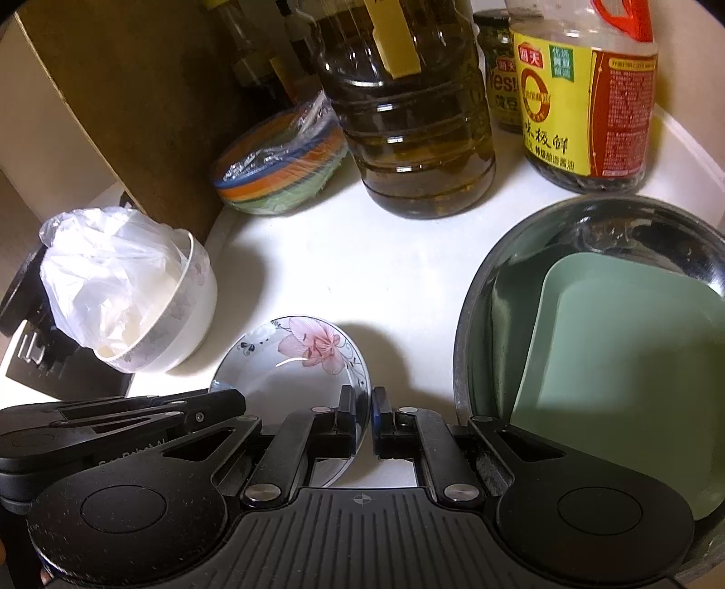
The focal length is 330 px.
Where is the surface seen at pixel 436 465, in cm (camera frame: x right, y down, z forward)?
(1.7, 3.3, 6.5)

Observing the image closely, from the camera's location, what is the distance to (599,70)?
0.124m

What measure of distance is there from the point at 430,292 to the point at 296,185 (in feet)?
0.528

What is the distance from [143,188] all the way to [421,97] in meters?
0.241

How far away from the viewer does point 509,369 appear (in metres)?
0.151

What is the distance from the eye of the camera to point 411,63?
154 millimetres

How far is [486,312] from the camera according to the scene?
159 mm

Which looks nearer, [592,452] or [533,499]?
[533,499]

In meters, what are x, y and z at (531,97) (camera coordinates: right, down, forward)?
(0.126, -0.152, 0.185)

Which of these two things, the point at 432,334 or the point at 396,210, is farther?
the point at 396,210

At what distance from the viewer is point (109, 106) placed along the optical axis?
0.189 metres

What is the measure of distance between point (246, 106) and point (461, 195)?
1.060 feet

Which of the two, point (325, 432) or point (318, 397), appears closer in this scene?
point (325, 432)

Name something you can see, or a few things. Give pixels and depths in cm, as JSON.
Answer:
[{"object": "white counter", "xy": [385, 272], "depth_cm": 23.7}, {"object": "steel basin", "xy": [476, 326], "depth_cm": 15.5}, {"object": "green square plate", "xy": [625, 363], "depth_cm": 13.9}]

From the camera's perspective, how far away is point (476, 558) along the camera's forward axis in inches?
1.51

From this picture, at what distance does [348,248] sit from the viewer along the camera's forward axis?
265 mm

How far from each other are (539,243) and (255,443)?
176 mm

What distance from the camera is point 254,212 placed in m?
0.315
